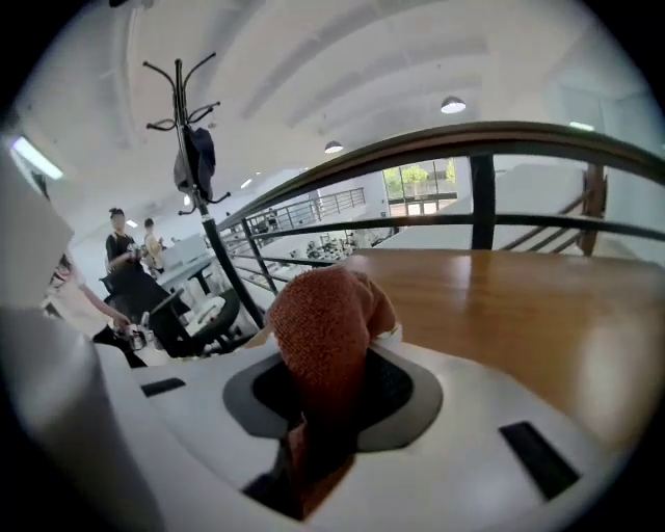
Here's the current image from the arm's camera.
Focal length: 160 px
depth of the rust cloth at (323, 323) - 7.0 centimetres
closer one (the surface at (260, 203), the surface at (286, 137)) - The surface at (260, 203)
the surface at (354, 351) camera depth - 7.4 centimetres
